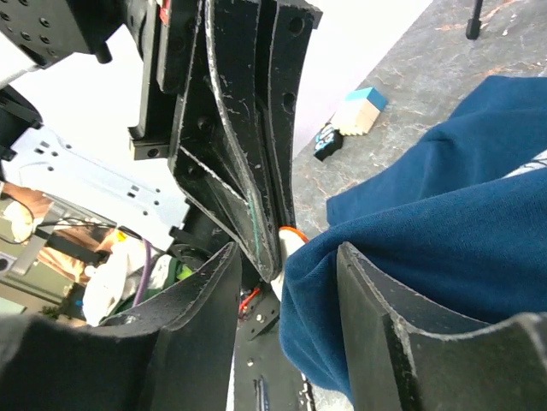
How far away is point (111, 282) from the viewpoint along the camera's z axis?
80.3 cm

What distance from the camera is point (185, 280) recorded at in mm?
103

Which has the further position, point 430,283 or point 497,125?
point 497,125

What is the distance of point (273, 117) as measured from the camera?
0.166 meters

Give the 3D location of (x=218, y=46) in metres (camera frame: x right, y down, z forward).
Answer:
(-0.021, -0.062, 0.144)

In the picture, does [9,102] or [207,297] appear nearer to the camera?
[207,297]

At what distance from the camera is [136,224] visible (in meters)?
0.442

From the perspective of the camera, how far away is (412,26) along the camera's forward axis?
58.9 centimetres

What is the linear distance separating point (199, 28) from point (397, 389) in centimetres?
14.2

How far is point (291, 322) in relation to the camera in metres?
0.157

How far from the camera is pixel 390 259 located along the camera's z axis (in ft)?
0.446

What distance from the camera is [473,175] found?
0.940ft

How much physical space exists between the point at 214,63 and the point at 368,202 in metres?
0.277

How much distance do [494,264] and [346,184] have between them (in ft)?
1.201

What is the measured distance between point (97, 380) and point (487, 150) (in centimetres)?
31.5

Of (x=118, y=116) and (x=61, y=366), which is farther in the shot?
(x=118, y=116)

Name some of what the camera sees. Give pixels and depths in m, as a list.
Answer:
- garment (444, 222): 0.131 m

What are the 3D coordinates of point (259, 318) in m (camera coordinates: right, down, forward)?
(-0.017, 0.144, 0.475)
